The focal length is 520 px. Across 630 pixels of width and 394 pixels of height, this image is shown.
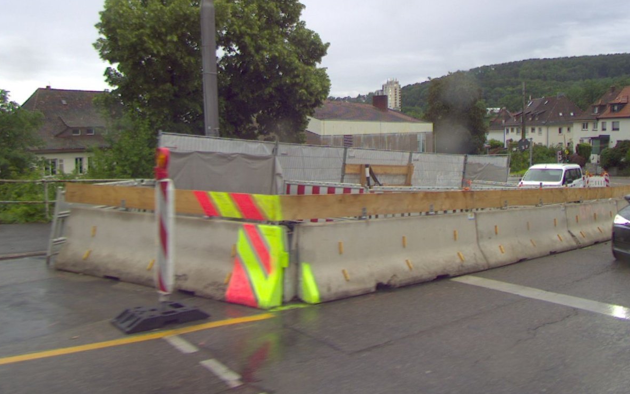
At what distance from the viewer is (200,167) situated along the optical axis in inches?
414

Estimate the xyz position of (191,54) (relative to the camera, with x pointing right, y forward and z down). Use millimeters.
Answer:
(-3249, 13337, -3593)

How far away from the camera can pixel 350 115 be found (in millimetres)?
35832

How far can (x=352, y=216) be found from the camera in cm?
645

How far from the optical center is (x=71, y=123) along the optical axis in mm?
48654

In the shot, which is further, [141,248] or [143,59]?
[143,59]

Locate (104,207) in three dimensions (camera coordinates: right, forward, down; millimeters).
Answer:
(-2808, 6846, 140)

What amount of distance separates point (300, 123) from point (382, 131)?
23171 millimetres

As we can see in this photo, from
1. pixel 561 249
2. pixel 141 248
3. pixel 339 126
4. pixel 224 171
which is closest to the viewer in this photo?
pixel 141 248

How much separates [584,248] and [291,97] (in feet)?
26.9

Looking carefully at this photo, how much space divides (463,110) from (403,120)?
34.9 metres

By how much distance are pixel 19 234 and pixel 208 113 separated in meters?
5.03

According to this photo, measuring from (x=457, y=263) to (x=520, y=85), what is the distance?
52.2m

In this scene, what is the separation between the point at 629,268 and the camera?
29.2ft

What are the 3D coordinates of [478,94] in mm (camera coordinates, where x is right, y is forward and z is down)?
(23361, 75527, -14125)

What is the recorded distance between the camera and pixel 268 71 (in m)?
15.5

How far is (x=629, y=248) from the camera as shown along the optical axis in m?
9.18

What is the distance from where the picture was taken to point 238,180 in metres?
11.4

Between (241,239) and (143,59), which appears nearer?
(241,239)

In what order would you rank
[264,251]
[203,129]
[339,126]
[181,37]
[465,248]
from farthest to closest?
[339,126] → [203,129] → [181,37] → [465,248] → [264,251]

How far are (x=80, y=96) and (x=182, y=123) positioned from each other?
43633 mm

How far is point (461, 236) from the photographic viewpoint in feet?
26.0

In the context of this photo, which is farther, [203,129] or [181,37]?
[203,129]
